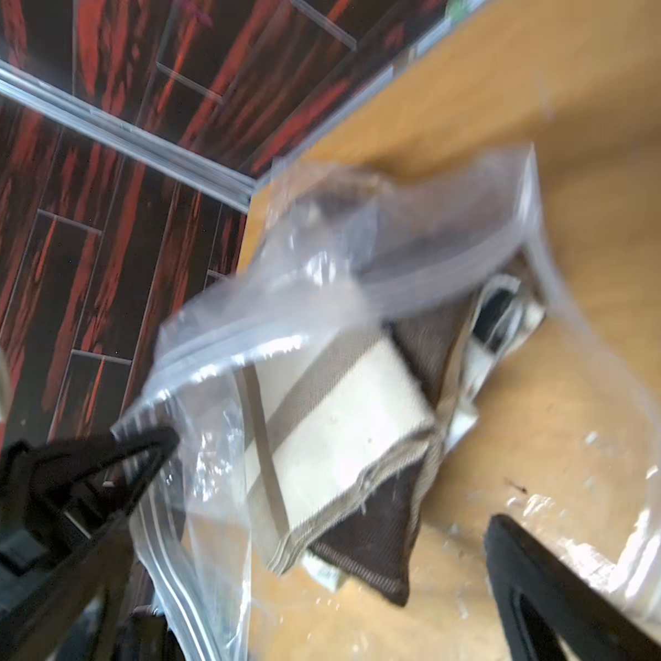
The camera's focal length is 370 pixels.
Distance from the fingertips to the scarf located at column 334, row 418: 18 cm.
